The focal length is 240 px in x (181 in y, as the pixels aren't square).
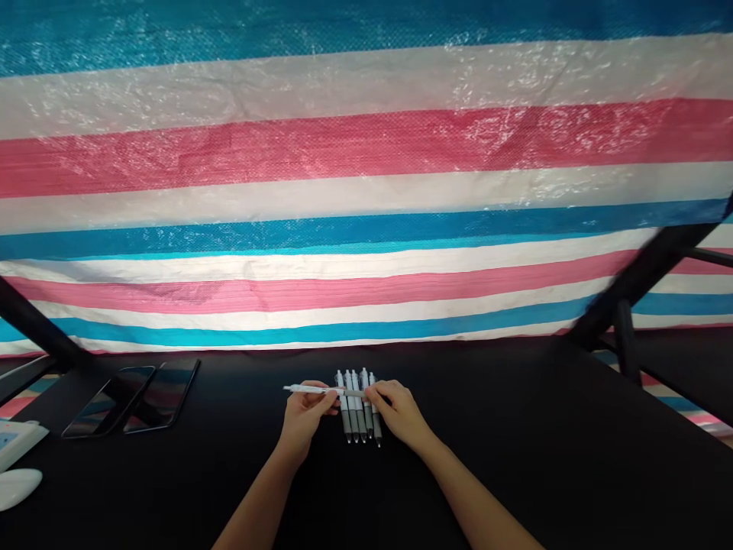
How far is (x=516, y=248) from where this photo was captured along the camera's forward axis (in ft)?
1.304

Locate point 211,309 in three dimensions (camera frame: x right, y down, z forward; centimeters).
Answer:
(-25.6, 7.7, 36.5)

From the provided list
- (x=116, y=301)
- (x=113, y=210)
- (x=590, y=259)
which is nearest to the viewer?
(x=113, y=210)

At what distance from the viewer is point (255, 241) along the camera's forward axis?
0.300 metres

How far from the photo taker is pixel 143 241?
0.289 metres

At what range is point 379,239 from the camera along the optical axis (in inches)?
12.89

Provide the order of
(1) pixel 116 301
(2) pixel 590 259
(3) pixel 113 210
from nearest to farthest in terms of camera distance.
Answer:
(3) pixel 113 210
(1) pixel 116 301
(2) pixel 590 259

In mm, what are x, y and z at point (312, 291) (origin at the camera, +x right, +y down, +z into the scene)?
(-86, 35, 377)

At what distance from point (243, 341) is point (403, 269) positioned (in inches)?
13.84

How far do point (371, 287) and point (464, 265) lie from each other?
0.147 m

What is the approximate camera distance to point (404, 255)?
0.349 m

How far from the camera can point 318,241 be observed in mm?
315

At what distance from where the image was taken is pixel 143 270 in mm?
339

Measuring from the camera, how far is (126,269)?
0.337 m

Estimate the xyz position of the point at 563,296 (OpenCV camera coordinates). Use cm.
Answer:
(38.1, 5.7, 53.6)

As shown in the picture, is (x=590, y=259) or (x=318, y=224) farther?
(x=590, y=259)

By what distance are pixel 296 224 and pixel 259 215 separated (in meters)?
0.047

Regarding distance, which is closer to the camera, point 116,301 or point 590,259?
point 116,301

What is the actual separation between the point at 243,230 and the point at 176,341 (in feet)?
1.209

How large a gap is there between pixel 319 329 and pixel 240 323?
0.473ft

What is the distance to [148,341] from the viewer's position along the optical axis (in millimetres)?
429

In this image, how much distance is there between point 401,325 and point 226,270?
341 millimetres
